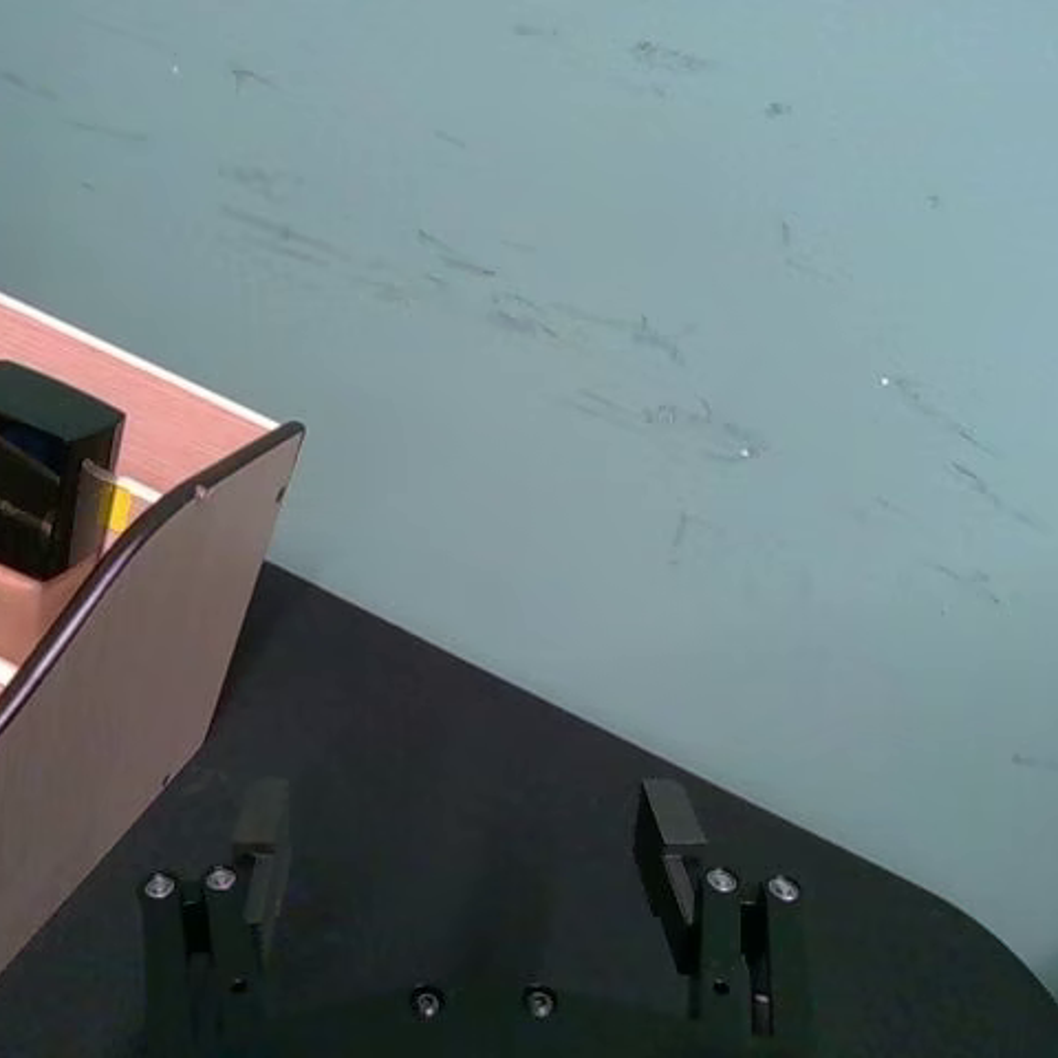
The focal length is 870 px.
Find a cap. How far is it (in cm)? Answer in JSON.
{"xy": [20, 452], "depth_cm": 20.0}
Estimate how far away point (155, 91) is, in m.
0.411
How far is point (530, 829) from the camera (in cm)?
35.2
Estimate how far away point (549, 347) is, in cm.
39.9
